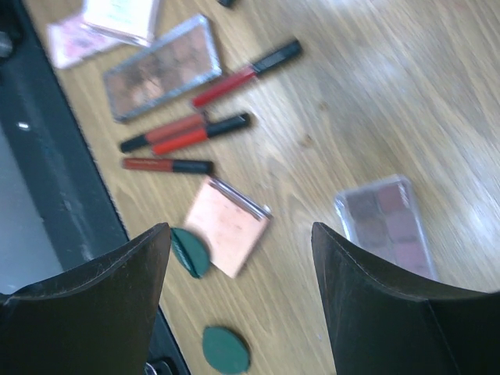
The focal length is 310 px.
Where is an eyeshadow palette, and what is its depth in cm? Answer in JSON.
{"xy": [181, 62], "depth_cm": 26.6}
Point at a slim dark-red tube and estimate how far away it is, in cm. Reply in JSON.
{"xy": [245, 74], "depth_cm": 23.9}
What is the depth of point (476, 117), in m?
0.190
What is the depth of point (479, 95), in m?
0.188
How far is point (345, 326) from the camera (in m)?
0.095
